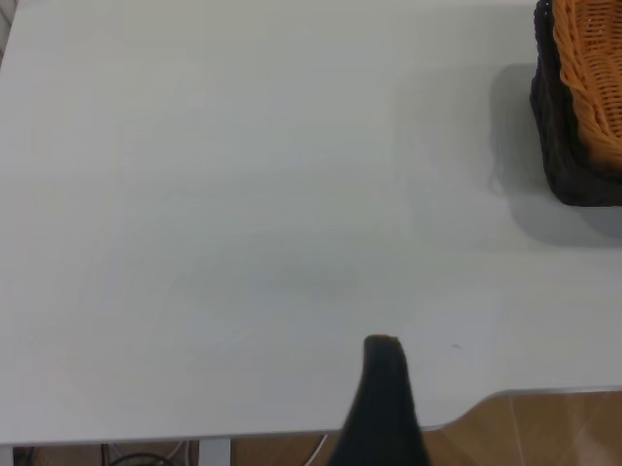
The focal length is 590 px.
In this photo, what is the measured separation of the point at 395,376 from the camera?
0.106 metres

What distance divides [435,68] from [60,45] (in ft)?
1.275

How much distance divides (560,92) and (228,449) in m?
0.966

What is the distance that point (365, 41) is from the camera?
63.3cm

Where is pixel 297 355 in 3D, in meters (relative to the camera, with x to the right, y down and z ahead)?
(-0.016, 0.094, 0.483)

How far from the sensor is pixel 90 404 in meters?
0.464

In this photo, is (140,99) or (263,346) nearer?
(263,346)

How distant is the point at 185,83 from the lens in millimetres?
604

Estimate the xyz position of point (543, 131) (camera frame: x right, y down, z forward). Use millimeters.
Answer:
(208, -100, 552)

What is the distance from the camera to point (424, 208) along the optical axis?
1.789 feet

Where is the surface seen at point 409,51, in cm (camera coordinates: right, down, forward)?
(9.6, -19.8, 62.7)

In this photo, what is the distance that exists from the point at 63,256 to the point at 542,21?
45.2 cm

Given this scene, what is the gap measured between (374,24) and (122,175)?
31.0 centimetres

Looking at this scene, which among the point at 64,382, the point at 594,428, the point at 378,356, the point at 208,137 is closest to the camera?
the point at 378,356

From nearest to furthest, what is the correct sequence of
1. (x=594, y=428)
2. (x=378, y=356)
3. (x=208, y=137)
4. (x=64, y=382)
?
(x=378, y=356)
(x=64, y=382)
(x=208, y=137)
(x=594, y=428)

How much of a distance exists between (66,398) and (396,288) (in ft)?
0.911

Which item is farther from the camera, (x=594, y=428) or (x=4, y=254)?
(x=594, y=428)

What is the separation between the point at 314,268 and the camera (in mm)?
517

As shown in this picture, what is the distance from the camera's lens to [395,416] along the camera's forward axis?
0.307 ft

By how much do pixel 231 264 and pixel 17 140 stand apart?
0.246 m

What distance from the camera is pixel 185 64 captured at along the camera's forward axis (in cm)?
61.5

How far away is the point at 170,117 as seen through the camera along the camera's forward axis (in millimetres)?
585

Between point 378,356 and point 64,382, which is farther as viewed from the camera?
point 64,382
